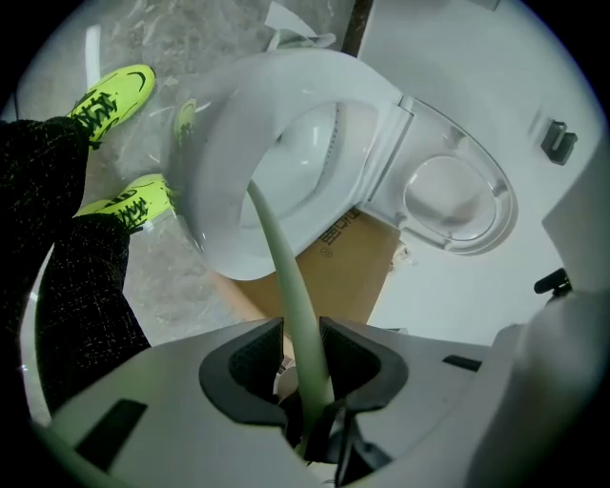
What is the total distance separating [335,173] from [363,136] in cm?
13.7

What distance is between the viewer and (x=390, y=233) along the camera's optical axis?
1.785 ft

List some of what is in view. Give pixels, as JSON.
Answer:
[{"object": "toilet bowl", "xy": [218, 195]}, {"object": "toilet brush", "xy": [283, 271]}]

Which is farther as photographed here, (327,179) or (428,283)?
(428,283)

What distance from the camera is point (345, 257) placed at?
1.379 ft

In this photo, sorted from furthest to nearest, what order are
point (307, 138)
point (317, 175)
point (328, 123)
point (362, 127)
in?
point (317, 175) → point (307, 138) → point (328, 123) → point (362, 127)

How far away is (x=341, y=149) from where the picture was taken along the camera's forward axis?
14.18 inches

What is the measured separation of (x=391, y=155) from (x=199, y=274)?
99.4 cm

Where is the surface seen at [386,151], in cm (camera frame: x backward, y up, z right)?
(-33.3, 27.1, 23.1)

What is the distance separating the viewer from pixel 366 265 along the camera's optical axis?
0.423 metres

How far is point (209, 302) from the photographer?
872mm

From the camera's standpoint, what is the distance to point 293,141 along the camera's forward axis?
38.5 centimetres

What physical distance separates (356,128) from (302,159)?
7.34 inches

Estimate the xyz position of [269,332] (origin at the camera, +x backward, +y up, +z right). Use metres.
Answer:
(-0.084, -0.056, -0.023)

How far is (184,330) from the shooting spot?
77.6 cm

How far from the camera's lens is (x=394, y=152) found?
0.339 meters

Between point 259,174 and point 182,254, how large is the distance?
0.510m

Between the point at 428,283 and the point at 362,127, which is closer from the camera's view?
the point at 362,127
